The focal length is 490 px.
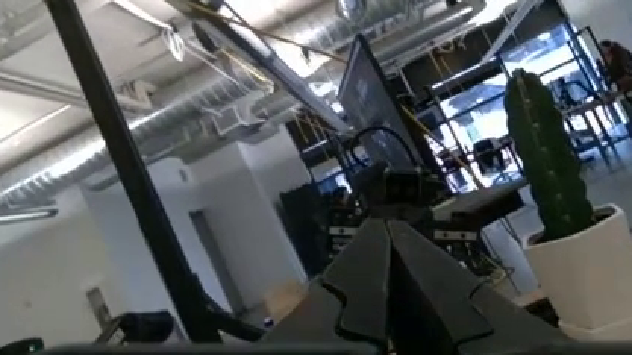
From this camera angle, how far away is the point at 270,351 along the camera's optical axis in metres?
0.04

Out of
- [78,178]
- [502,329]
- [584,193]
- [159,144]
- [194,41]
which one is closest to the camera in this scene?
[502,329]

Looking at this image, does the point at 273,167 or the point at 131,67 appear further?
the point at 273,167

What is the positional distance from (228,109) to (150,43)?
4.882ft

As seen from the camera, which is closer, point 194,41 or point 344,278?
point 344,278

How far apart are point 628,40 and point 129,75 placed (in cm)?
523.2

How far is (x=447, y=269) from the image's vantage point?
0.08 meters

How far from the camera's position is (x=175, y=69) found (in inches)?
194.30

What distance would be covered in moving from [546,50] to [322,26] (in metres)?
2.81

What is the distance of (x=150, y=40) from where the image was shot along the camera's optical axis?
429.3 cm

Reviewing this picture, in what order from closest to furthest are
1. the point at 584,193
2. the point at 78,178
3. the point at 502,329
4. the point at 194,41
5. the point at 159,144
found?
the point at 502,329 → the point at 584,193 → the point at 194,41 → the point at 78,178 → the point at 159,144

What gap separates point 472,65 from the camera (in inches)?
224.65

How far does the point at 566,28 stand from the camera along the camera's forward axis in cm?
549.2

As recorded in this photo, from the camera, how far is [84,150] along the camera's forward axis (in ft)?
16.24

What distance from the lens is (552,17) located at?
5.56 meters

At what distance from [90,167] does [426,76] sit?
12.617 feet

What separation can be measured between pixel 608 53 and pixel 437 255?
6.05 meters

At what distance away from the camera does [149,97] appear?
4.99 metres

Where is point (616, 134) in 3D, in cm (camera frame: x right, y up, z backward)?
(337.1, 48.3, -528.0)

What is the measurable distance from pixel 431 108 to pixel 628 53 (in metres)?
2.14

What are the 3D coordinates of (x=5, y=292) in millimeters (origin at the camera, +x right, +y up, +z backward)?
(-3198, -1176, -5260)

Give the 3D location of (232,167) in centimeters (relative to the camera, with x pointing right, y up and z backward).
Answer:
(-97.8, 12.1, -588.1)

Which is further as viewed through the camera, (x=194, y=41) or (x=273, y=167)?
(x=273, y=167)
